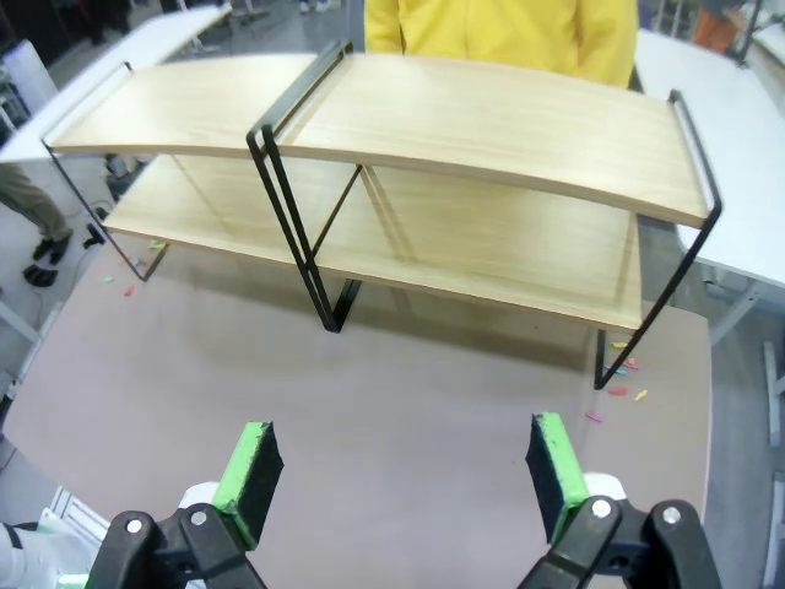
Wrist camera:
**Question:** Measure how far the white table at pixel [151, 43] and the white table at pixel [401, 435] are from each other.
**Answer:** approx 77.7 inches

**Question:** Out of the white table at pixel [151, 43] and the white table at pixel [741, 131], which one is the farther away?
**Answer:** I'd go with the white table at pixel [151, 43].

